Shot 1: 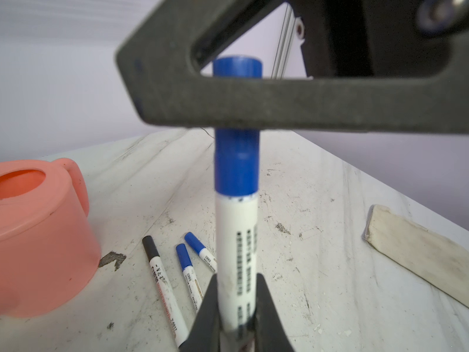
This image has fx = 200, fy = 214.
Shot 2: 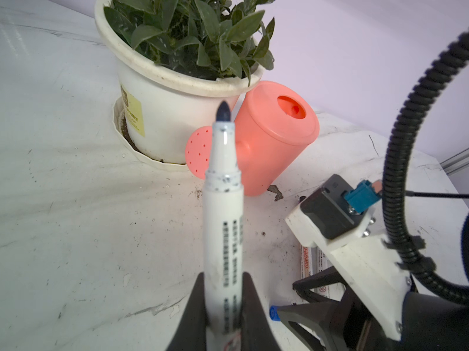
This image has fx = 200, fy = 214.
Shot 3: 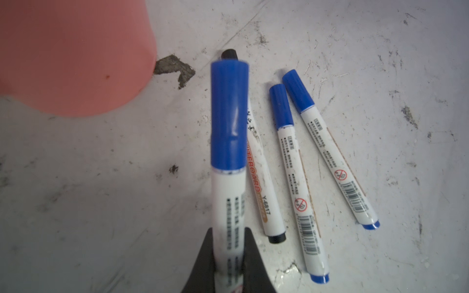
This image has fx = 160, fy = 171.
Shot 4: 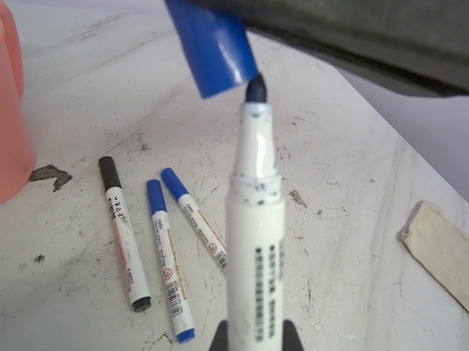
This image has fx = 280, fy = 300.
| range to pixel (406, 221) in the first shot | 39.2 cm |
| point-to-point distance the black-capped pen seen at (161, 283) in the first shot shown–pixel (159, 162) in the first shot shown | 24.5 cm |
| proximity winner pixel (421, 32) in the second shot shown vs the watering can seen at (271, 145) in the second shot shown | The watering can seen at (271, 145) in the second shot shown |
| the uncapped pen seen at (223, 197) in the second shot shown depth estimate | 5.9 cm |
